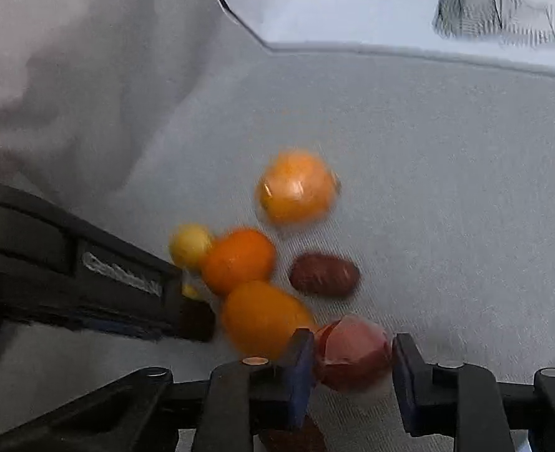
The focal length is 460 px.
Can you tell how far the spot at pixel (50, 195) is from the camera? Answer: 282 millimetres
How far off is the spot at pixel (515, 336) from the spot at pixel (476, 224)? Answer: 63 millimetres
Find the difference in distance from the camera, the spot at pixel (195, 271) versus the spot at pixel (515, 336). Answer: 63 millimetres
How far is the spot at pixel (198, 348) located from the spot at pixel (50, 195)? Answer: 146 millimetres
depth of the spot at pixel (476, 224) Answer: 218 millimetres
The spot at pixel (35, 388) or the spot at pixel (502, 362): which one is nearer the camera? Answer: the spot at pixel (502, 362)
